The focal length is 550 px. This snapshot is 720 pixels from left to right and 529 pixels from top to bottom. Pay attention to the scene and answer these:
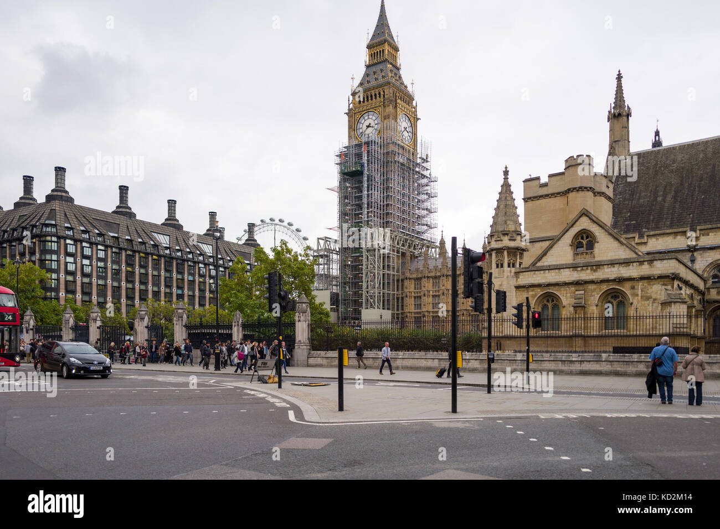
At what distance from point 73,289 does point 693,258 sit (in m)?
76.6

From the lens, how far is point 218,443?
26.3 ft

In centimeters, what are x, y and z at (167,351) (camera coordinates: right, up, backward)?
(-1221, -553, -3497)

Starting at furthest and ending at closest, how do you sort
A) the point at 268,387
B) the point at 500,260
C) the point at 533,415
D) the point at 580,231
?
the point at 500,260
the point at 580,231
the point at 268,387
the point at 533,415

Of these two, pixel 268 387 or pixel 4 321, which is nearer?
pixel 268 387

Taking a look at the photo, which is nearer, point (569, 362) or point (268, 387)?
point (268, 387)

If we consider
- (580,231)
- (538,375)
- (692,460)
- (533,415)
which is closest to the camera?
(692,460)

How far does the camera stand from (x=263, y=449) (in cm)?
765

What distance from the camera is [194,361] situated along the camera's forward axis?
35.2 meters

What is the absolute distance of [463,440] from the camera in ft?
27.0

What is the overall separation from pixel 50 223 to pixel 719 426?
278ft

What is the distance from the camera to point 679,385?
18.2 m

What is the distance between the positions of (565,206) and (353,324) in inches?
736

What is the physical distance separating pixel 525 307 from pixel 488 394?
19.5m

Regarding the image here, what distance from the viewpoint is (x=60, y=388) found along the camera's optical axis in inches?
659

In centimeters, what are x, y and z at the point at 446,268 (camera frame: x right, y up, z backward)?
(1229, -59, -7869)

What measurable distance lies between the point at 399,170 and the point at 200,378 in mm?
58523

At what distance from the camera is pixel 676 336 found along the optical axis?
2609cm

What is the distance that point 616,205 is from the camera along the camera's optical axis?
41812mm

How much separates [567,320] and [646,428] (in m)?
21.6

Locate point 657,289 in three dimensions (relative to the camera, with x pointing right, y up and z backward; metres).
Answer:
(14.92, -1.24, -27.69)

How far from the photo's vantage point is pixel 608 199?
134ft

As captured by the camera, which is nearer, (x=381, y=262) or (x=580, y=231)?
(x=580, y=231)
